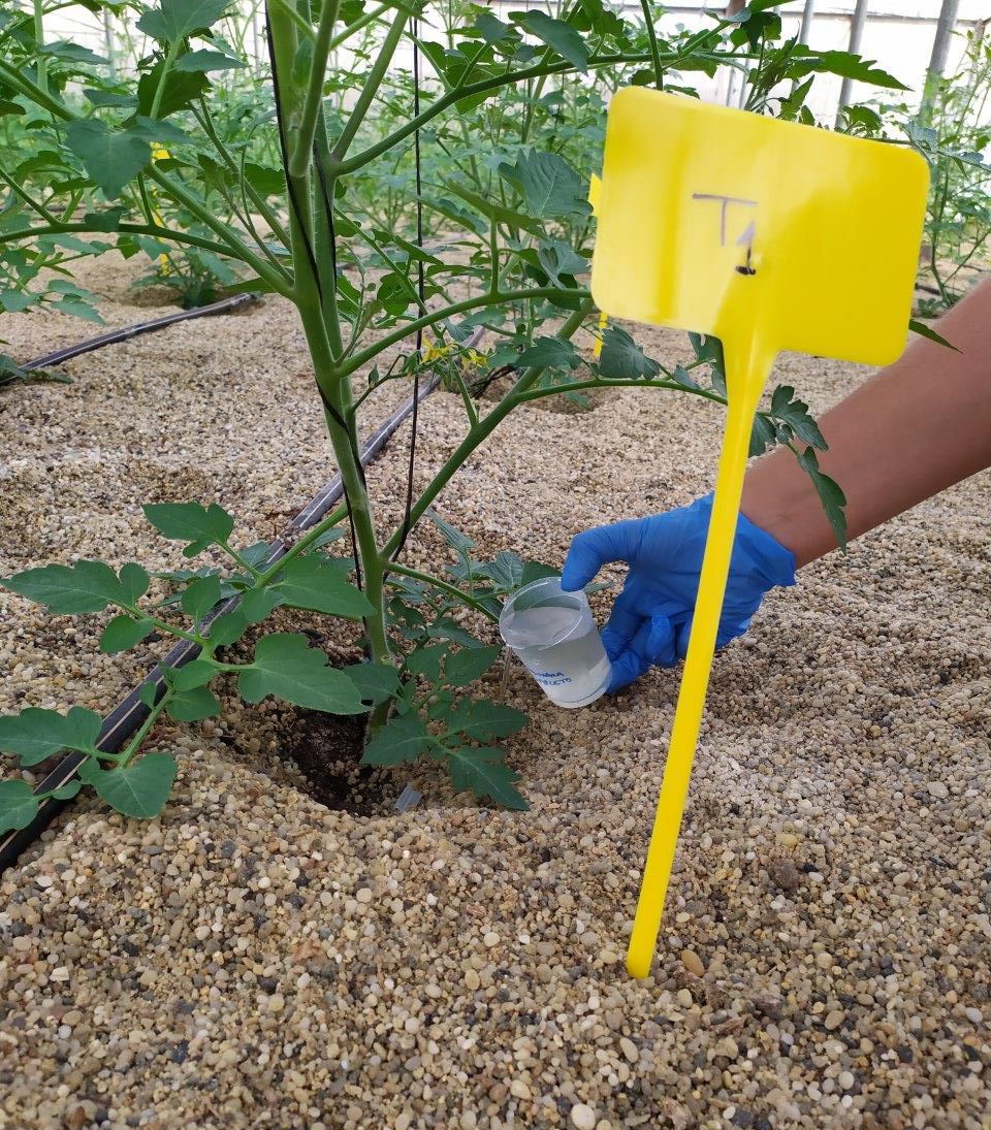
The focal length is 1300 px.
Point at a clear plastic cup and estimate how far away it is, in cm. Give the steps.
Pixel: (556, 642)
Edge pixels: (523, 586), (593, 701)
Size in pixels = sqrt((593 - 523)^2 + (701 - 586)^2) = 135 px
Actual size ≈ 7.3 cm
Depth = focal length * actual size / size in pixels = 1300 * 7.3 / 135 = 70.3 cm
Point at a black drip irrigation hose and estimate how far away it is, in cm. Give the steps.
Pixel: (138, 330)
Edge pixels: (21, 366), (255, 294)
Size in pixels = sqrt((255 - 21)^2 + (366 - 294)^2) = 245 px
Actual size ≈ 23.5 cm
Depth = focal length * actual size / size in pixels = 1300 * 23.5 / 245 = 124.7 cm
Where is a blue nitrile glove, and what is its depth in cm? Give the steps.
Pixel: (671, 582)
Edge pixels: (563, 586), (791, 553)
Size in pixels = sqrt((791 - 563)^2 + (586 - 553)^2) = 230 px
Actual size ≈ 13.3 cm
Depth = focal length * actual size / size in pixels = 1300 * 13.3 / 230 = 75.2 cm
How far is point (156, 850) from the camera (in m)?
0.564
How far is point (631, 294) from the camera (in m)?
0.508
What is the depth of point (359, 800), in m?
0.686
